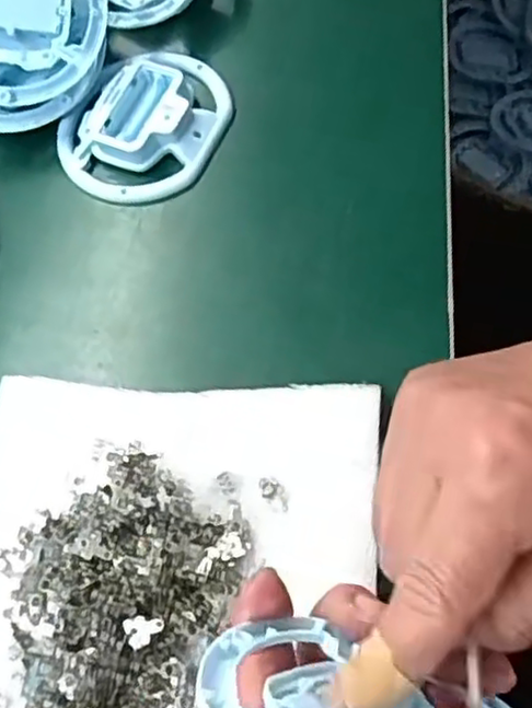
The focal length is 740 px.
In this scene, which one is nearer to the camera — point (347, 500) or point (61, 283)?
point (347, 500)

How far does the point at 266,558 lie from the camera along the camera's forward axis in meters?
0.322

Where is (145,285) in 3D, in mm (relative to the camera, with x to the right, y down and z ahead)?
(-65, -38, 392)

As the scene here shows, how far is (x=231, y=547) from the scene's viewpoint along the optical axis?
32.0 cm

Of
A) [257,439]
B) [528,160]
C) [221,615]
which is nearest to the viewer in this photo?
[221,615]

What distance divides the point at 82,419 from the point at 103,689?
0.118 metres

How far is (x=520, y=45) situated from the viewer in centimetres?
85.6

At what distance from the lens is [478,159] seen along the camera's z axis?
837mm

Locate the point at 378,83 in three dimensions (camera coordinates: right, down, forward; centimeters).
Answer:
(6.6, -15.9, 42.2)

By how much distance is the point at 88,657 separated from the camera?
0.309m

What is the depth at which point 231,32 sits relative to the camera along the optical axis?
18.16 inches

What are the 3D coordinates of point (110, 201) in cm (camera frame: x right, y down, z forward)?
(-9.0, -8.8, 41.7)

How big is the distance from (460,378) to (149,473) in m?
0.154

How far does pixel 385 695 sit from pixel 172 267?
0.799 feet

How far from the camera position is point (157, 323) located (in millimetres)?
380

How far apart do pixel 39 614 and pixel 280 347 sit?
6.34 inches

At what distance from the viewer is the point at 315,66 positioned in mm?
436

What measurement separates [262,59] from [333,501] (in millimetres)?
274

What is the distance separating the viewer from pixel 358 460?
33.2 centimetres

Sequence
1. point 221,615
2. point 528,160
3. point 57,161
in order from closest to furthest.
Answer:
point 221,615 < point 57,161 < point 528,160

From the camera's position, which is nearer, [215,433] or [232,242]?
[215,433]

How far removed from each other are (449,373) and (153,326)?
0.179m

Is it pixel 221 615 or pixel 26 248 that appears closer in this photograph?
pixel 221 615
